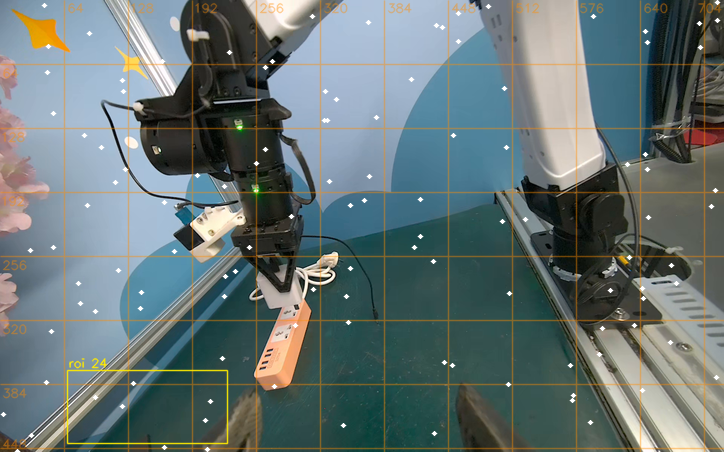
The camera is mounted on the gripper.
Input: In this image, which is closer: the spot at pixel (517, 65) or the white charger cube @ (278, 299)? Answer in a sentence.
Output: For the spot at pixel (517, 65) versus the white charger cube @ (278, 299), closer to the camera is the spot at pixel (517, 65).
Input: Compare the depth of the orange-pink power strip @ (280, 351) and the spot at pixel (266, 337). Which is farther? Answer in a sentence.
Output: Depth comparison of the orange-pink power strip @ (280, 351) and the spot at pixel (266, 337): the farther is the spot at pixel (266, 337).
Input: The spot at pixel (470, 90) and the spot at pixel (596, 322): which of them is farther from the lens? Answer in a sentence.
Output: Between the spot at pixel (470, 90) and the spot at pixel (596, 322), the greater distance from the camera belongs to the spot at pixel (470, 90).
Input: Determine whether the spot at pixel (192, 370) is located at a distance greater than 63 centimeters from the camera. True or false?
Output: False
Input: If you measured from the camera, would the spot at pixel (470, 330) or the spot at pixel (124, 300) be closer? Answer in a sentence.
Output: Between the spot at pixel (470, 330) and the spot at pixel (124, 300), the one that comes first in depth is the spot at pixel (470, 330).
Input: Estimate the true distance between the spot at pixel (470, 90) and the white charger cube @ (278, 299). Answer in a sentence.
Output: The vector from the spot at pixel (470, 90) to the white charger cube @ (278, 299) has a length of 51.3 centimeters.
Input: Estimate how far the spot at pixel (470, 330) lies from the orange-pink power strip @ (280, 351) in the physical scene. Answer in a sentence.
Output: The estimated distance from the spot at pixel (470, 330) to the orange-pink power strip @ (280, 351) is 27.6 centimeters.
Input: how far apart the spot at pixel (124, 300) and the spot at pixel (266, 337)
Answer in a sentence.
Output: The distance of the spot at pixel (124, 300) from the spot at pixel (266, 337) is about 29.1 centimeters.
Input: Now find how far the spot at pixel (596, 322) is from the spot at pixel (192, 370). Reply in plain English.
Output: Straight-line distance, the spot at pixel (192, 370) to the spot at pixel (596, 322): 61.6 centimeters.
